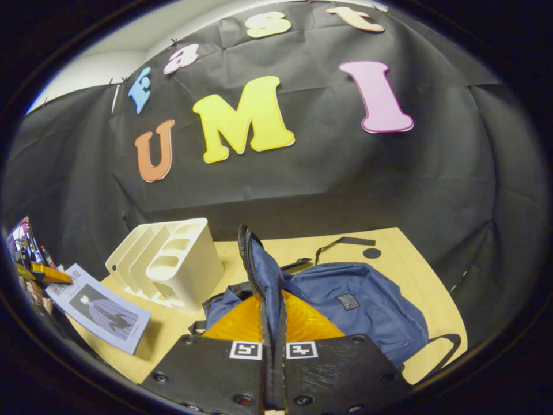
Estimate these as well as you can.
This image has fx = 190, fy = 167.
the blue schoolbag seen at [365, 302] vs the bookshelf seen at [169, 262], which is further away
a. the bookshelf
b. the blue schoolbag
a
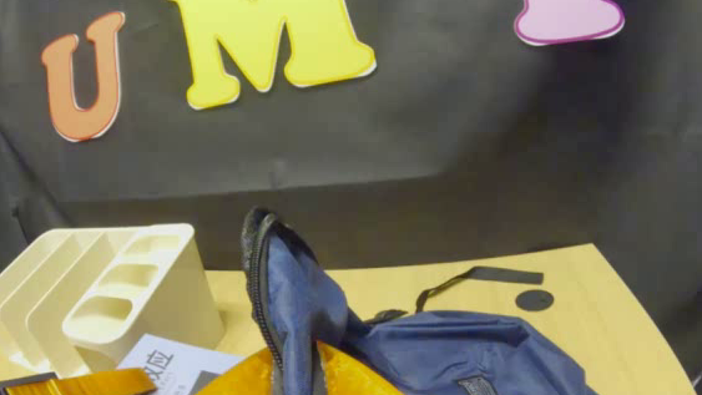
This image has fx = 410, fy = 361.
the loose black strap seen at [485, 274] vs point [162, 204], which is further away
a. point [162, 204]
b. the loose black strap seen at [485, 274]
a
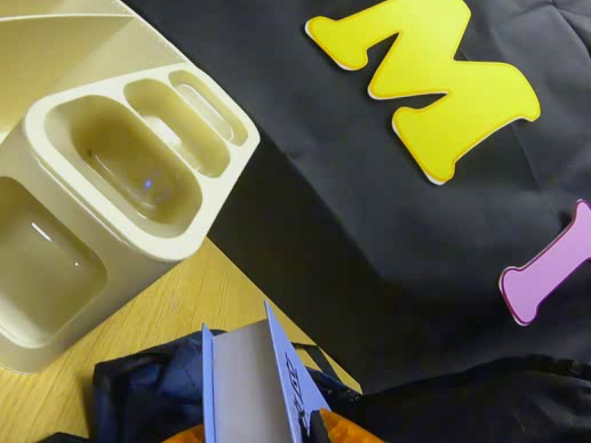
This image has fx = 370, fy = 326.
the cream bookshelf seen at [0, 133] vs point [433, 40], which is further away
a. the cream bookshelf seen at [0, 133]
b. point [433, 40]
b
